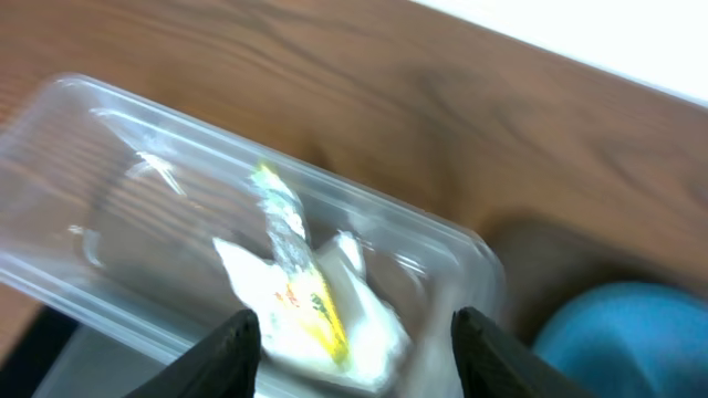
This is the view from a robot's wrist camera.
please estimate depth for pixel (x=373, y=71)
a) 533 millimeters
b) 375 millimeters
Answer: b
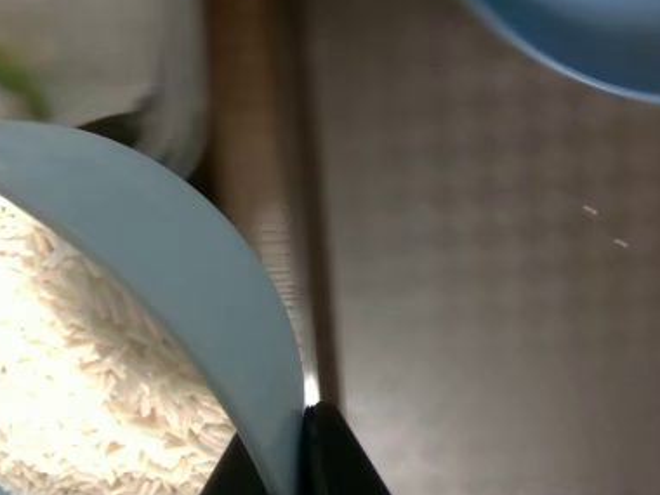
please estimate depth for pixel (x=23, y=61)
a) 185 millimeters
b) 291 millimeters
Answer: a
